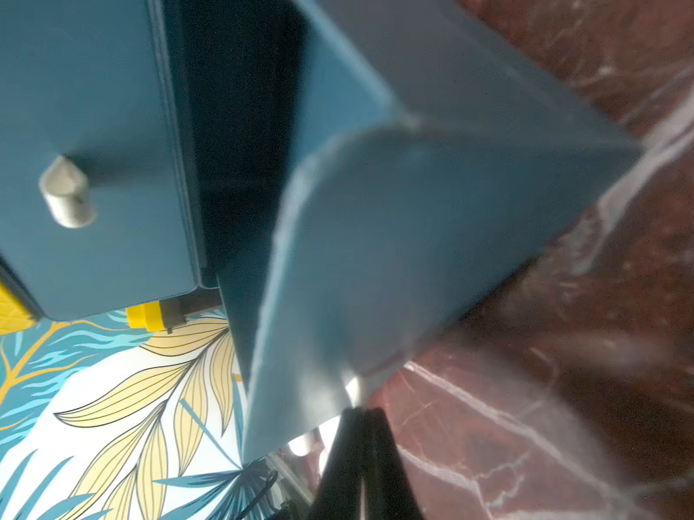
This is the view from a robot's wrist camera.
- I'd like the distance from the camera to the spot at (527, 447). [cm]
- Around 9.3 centimetres.
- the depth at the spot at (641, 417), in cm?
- It's roughly 6.5 centimetres from the lens.
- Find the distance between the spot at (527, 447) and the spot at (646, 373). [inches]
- Estimated: 1.8 inches.
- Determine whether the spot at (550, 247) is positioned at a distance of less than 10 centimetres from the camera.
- Yep.
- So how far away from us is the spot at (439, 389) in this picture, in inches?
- About 4.9 inches from the camera.
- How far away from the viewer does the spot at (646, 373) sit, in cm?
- I'd say 6.3 centimetres.
